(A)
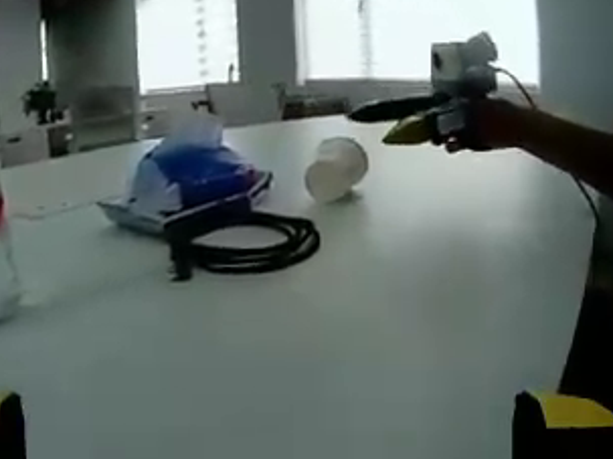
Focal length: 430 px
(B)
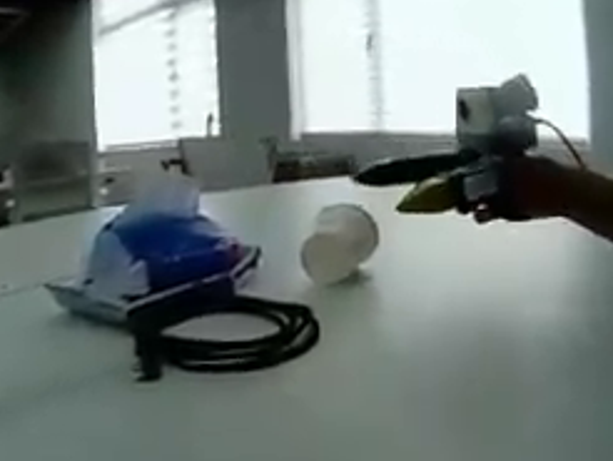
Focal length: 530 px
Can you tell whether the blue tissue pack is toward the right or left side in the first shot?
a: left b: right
a
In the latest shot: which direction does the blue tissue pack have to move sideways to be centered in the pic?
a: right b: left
a
